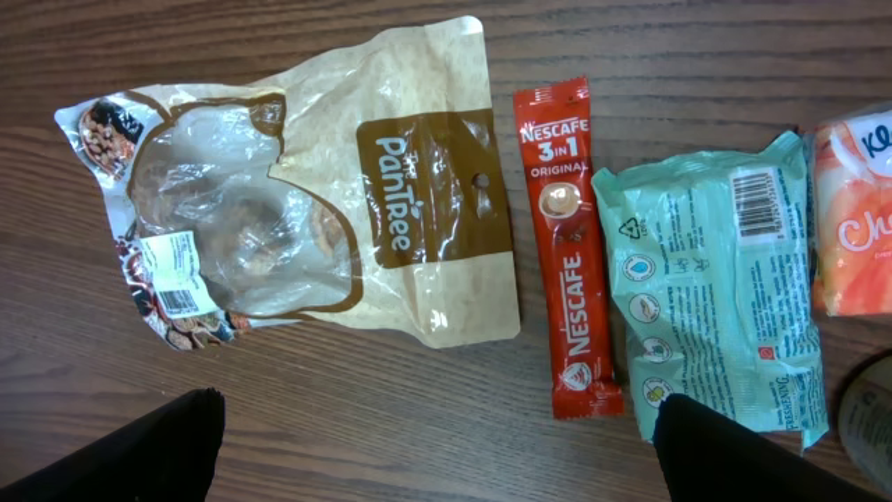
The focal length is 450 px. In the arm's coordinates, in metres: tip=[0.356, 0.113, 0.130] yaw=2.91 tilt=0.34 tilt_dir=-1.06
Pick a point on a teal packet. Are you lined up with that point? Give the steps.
Teal packet: at (701, 209)
Going straight down, the gripper lands at: (506, 275)
Gap right in the picture ≈ 0.079 m
Gap up in the picture ≈ 0.035 m
Picture right, in the arm's axes = (cos(yaw), sin(yaw)) = (cos(2.91), sin(2.91)) = (-0.973, 0.230)
Picture up, in the arm's axes = (-sin(yaw), cos(yaw)) = (-0.230, -0.973)
Move = gap right · picture right + gap up · picture up = 0.079 · (-0.973, 0.230) + 0.035 · (-0.230, -0.973) = (-0.085, -0.016) m
Target = tip + move = (0.356, 0.113) + (-0.085, -0.016) = (0.271, 0.097) m
Distance to move = √((-0.085)² + (-0.016)²) = 0.086 m
Lined up (within 0.02 m)? 0.086 ≥ 0.02, so no
